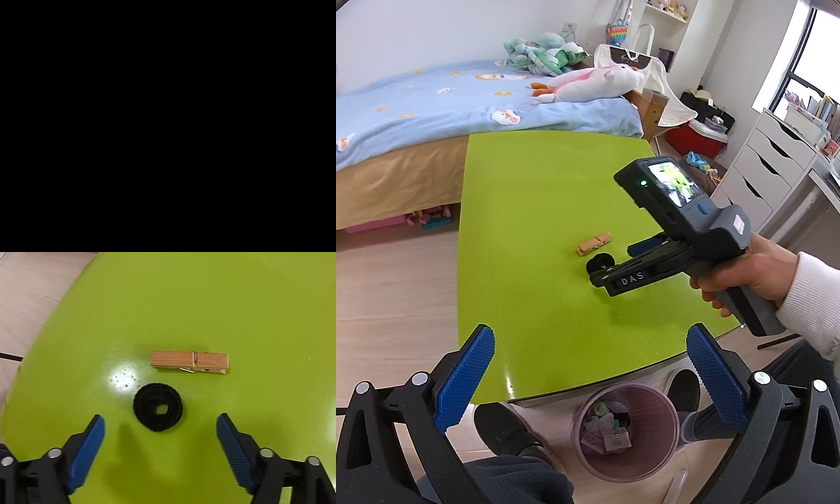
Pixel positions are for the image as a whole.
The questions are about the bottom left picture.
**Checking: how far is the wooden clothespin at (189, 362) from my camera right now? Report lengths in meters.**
roughly 0.133m

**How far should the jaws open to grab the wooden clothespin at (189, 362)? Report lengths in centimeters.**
roughly 1.4cm

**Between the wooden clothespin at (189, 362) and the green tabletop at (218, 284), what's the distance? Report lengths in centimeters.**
roughly 9.4cm

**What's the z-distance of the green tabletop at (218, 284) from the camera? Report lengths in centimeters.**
roughly 16.2cm

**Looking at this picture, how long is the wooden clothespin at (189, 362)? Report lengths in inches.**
roughly 2.4in

